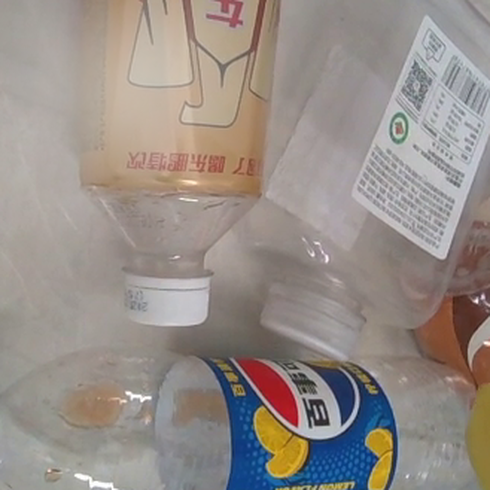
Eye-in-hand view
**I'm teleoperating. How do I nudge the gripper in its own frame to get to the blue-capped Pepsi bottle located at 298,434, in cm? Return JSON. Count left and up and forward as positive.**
{"left_cm": -4.4, "up_cm": -9.2, "forward_cm": 7.9}

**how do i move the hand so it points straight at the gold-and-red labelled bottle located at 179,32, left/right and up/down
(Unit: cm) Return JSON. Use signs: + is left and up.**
{"left_cm": -0.2, "up_cm": 3.9}

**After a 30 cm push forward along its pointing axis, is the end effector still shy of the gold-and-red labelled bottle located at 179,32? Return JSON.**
{"result": false}

